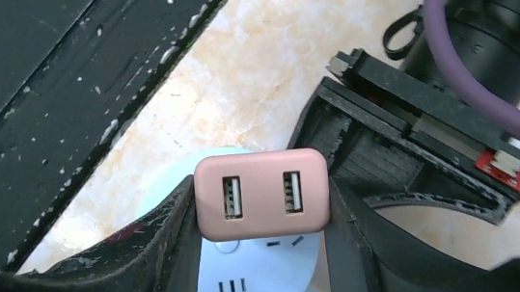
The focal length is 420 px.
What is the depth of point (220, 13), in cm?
28.9
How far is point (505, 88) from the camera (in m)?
0.17
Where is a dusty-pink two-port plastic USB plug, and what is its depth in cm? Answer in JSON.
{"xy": [261, 191], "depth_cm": 12.3}
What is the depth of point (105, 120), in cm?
26.9
